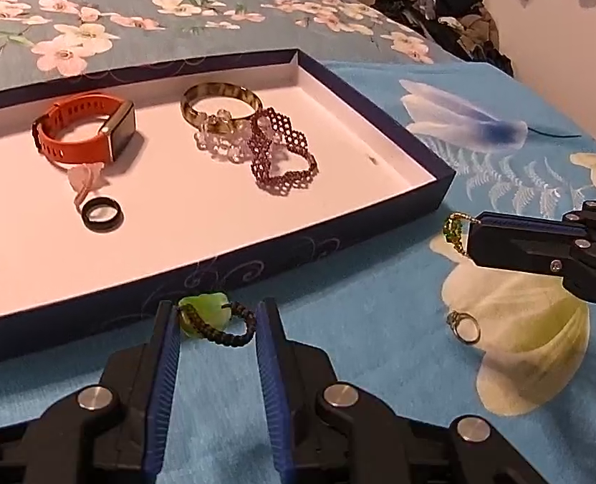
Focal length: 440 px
less depth (the spot at pixel (62, 190) vs the spot at pixel (281, 141))	The spot at pixel (62, 190).
the spot at pixel (161, 51) z distance from camera	52 centimetres.
camera-to-spot at pixel (309, 4) distance	88 centimetres.
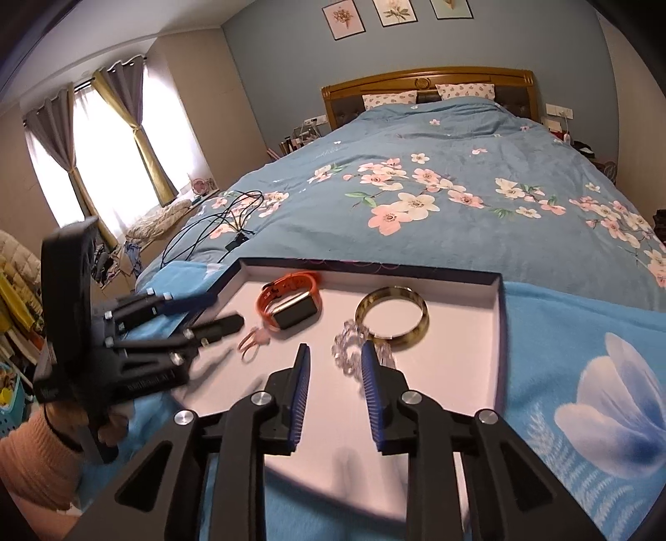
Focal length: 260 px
less depth (the spot at pixel (346, 135) vs the spot at pixel (401, 256))	The spot at pixel (401, 256).
the spot at pixel (504, 116) z distance from camera	105 centimetres.
camera-to-spot at pixel (398, 289) distance	23 centimetres.
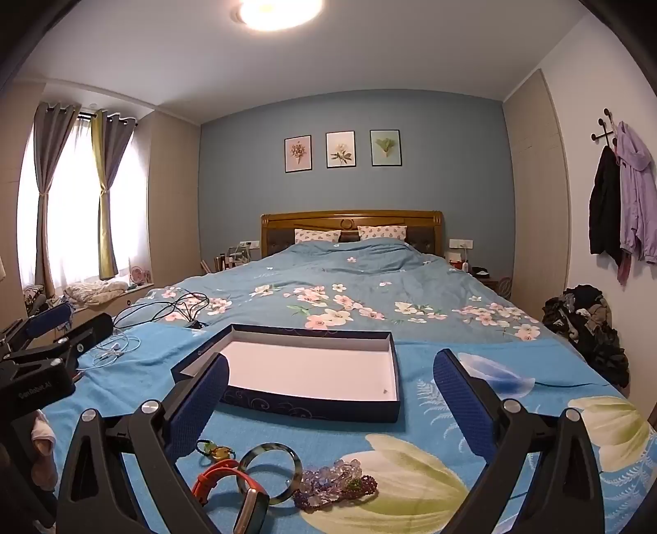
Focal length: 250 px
less depth (the spot at pixel (254, 245) vs the spot at pixel (229, 282))	The spot at pixel (229, 282).
the spot at pixel (158, 270) z distance from camera	222 centimetres.
camera-to-spot at pixel (439, 309) distance	89 centimetres.
